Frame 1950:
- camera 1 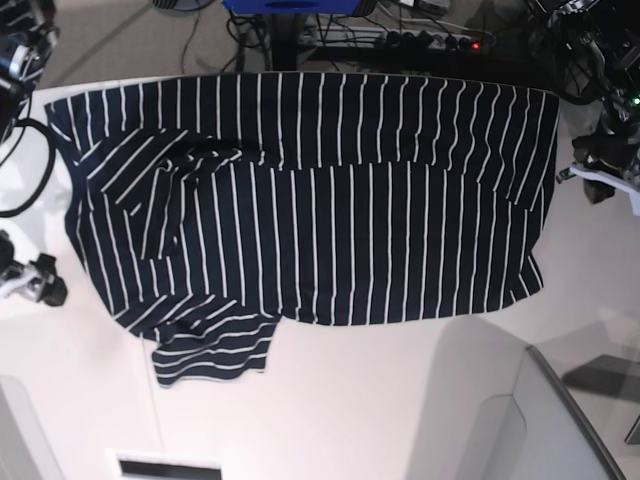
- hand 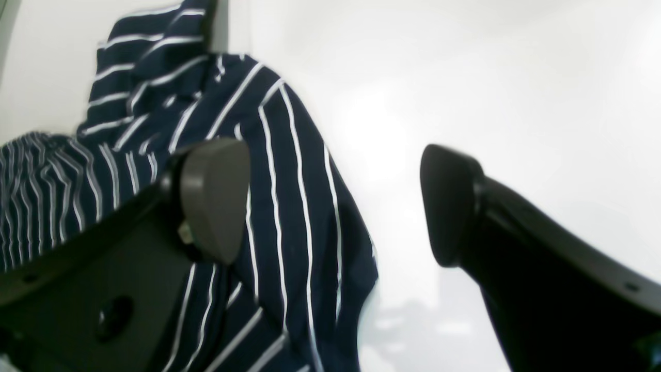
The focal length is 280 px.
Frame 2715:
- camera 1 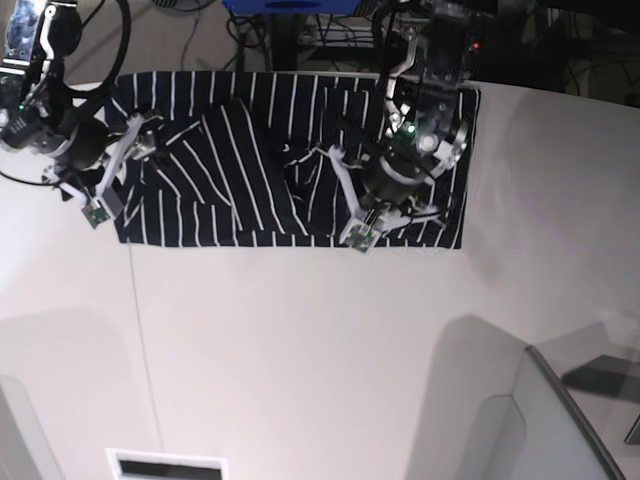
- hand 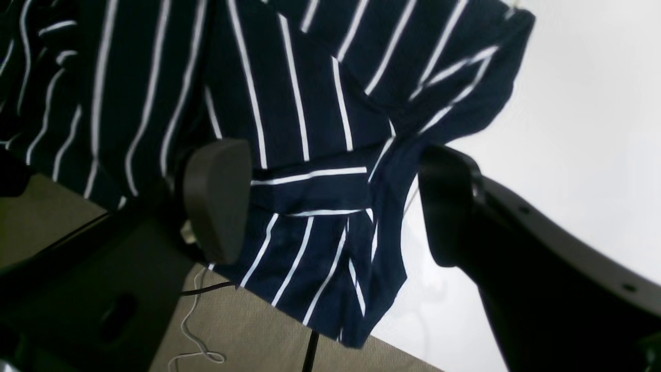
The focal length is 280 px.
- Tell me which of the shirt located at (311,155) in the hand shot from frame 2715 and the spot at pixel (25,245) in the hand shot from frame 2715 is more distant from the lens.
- The spot at pixel (25,245) in the hand shot from frame 2715
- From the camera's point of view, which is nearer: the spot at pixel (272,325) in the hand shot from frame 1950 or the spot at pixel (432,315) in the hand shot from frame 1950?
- The spot at pixel (432,315) in the hand shot from frame 1950
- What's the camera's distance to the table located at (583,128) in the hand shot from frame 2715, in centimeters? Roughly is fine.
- 18 cm
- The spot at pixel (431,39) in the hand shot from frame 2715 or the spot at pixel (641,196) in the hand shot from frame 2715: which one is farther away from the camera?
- The spot at pixel (641,196) in the hand shot from frame 2715
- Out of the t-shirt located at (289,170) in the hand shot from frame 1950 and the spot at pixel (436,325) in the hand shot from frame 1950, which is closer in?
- The spot at pixel (436,325) in the hand shot from frame 1950
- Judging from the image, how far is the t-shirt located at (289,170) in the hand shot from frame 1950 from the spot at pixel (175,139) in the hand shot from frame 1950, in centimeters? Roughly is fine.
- 12 cm
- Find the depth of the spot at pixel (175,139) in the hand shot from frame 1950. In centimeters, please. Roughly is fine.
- 27 cm
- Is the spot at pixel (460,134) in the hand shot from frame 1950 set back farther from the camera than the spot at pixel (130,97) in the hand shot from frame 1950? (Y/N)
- N
